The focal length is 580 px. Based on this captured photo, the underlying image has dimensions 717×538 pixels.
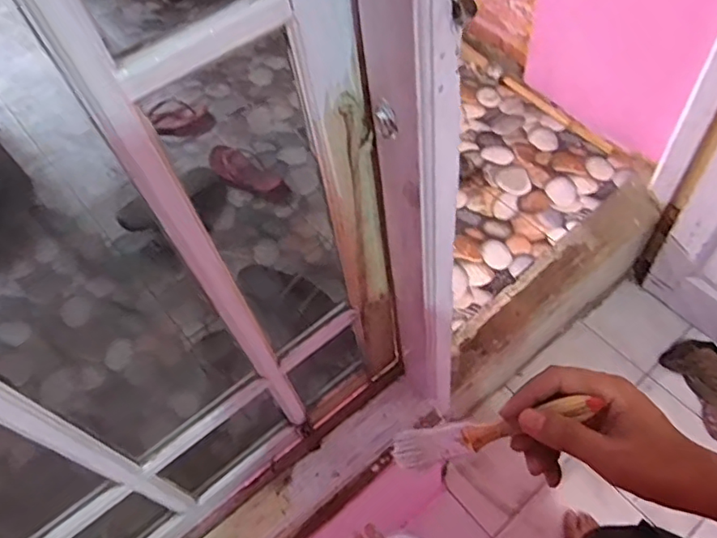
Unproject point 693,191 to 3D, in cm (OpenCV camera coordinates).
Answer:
(81.3, -18.8, 133.9)

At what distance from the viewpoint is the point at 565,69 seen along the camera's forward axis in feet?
5.29

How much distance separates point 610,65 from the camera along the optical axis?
1484mm

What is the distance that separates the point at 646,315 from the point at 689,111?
1.996ft

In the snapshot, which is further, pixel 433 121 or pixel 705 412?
pixel 705 412

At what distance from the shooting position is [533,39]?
1643mm

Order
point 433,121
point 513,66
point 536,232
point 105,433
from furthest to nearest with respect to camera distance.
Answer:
1. point 513,66
2. point 536,232
3. point 105,433
4. point 433,121

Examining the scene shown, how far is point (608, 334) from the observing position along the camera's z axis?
1.60 m

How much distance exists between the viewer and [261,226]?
1521 millimetres

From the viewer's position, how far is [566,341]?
162.0cm

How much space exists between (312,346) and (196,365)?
627mm

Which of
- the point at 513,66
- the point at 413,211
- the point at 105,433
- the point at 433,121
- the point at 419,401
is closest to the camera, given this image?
the point at 433,121

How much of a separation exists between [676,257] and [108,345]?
4.735ft

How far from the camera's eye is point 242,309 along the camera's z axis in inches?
25.71

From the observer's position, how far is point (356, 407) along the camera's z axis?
1.01 metres

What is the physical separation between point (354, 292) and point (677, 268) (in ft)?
3.63

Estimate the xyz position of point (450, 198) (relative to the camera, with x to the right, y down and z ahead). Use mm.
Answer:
(94, -72, 581)

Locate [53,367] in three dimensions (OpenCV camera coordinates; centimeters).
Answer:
(-67.0, 21.8, 133.6)

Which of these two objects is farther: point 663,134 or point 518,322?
point 663,134

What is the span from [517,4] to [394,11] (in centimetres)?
139.1

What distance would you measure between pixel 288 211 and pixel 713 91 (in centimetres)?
102.4

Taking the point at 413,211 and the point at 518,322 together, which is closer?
the point at 413,211

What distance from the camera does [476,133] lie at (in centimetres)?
163.3
